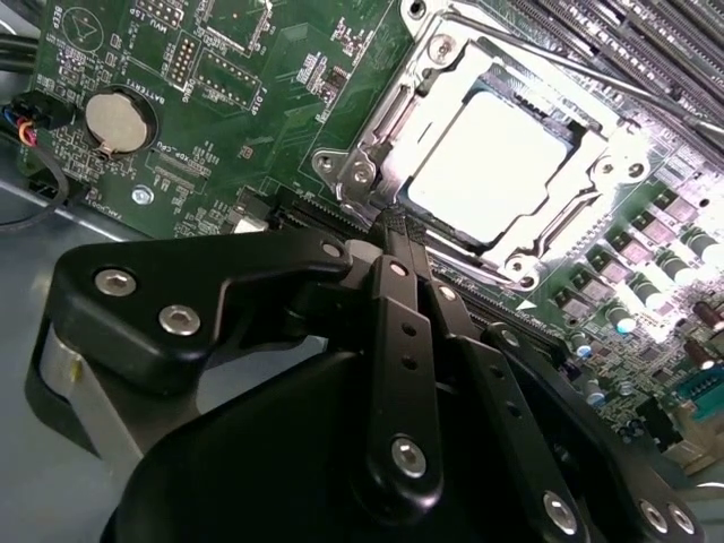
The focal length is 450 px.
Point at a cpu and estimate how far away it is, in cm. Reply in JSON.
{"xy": [498, 165], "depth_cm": 14.9}
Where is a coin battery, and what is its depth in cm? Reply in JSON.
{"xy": [119, 123], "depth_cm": 14.7}
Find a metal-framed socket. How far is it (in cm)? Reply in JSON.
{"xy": [373, 157], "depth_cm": 15.2}
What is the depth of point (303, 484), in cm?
6.1
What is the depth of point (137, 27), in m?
0.14
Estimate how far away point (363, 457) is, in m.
0.06
